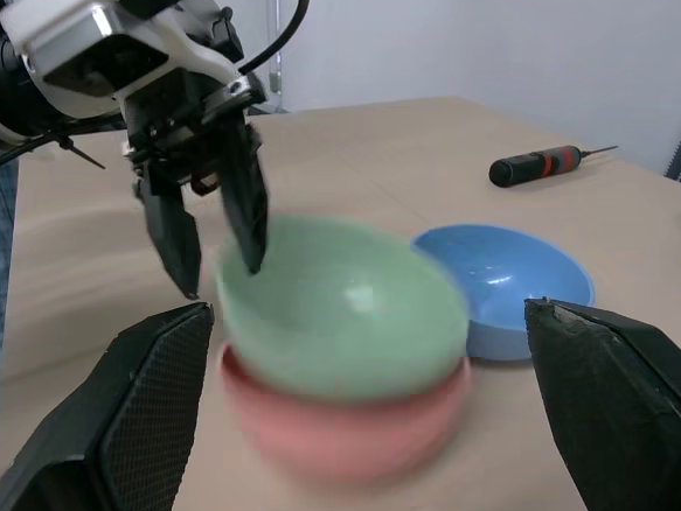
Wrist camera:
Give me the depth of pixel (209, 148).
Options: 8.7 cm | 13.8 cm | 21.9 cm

21.9 cm

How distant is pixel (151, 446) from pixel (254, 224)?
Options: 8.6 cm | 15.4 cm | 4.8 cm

15.4 cm

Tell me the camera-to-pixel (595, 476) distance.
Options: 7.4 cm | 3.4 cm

7.4 cm

